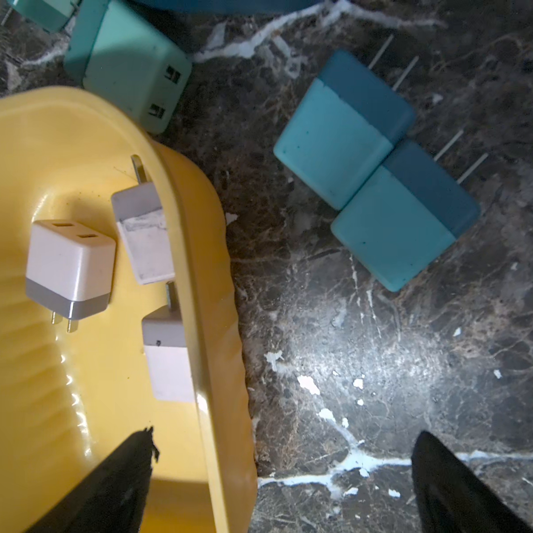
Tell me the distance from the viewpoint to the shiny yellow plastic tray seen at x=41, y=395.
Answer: 207 mm
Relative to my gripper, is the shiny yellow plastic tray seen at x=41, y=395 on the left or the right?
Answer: left
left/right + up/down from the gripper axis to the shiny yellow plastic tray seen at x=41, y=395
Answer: left: 166 mm and down: 76 mm
